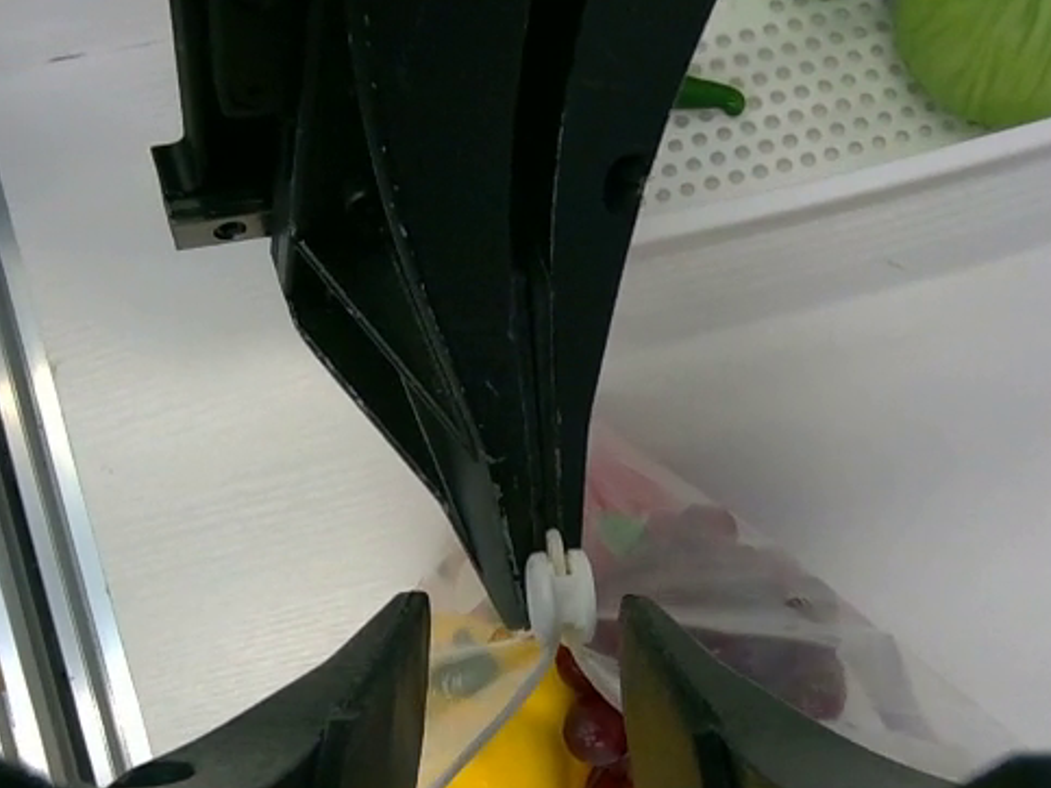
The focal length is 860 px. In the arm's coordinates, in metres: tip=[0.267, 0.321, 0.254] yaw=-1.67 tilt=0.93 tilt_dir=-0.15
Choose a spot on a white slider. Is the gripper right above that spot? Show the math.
White slider: pixel (562, 588)
Spot straight below the gripper: (519, 608)
Gap right in the picture: about 0.008 m
Gap up in the picture: about 0.004 m
Picture right, in the arm's axes = (cos(yaw), sin(yaw)) = (cos(-1.67), sin(-1.67)) = (-0.099, -0.995)
Picture up, in the arm's axes = (-sin(yaw), cos(yaw)) = (0.995, -0.099)
Move = gap right * picture right + gap up * picture up = 0.008 * (-0.099, -0.995) + 0.004 * (0.995, -0.099) = (0.003, -0.008) m
New position = tip + move = (0.267, 0.321) + (0.003, -0.008) = (0.270, 0.313) m
Length of the move = sqrt(0.003^2 + (-0.008)^2) = 0.009 m
Lined up (within 0.02 m)? 0.009 < 0.02, so yes
